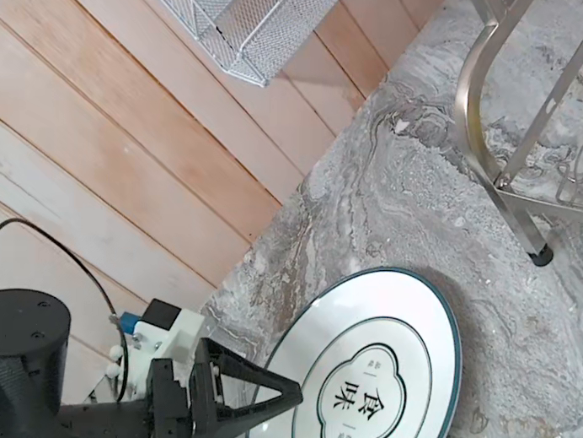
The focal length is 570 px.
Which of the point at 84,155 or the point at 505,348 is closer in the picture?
the point at 505,348

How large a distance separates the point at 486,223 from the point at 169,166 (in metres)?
0.409

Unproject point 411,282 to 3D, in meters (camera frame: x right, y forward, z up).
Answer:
(0.098, 0.450, -0.047)

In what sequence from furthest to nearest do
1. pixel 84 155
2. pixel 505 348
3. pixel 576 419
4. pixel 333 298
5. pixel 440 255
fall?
1. pixel 84 155
2. pixel 333 298
3. pixel 440 255
4. pixel 505 348
5. pixel 576 419

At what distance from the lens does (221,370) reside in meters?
0.390

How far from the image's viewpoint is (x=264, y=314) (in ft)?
1.968

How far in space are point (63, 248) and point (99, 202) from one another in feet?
0.203

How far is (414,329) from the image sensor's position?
17.16 inches

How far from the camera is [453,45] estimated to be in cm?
65.1

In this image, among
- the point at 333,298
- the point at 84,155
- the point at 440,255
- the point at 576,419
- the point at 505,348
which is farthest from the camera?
the point at 84,155

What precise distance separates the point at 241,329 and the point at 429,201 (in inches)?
9.28

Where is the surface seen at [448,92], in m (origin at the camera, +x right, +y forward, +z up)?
(0.175, 0.604, 0.132)

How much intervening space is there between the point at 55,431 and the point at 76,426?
15 mm

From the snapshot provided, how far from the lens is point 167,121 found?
2.303ft

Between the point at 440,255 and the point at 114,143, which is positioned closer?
the point at 440,255

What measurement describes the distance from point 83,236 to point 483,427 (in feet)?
1.673

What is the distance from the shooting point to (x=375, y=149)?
0.638 m

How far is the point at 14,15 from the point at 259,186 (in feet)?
1.071

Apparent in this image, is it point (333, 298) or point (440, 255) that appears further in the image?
point (333, 298)

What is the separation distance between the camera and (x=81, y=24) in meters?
0.637

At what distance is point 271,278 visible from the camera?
24.77 inches

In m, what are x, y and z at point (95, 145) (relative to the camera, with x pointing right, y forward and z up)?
(-0.217, 0.678, 0.080)

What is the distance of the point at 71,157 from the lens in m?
0.672
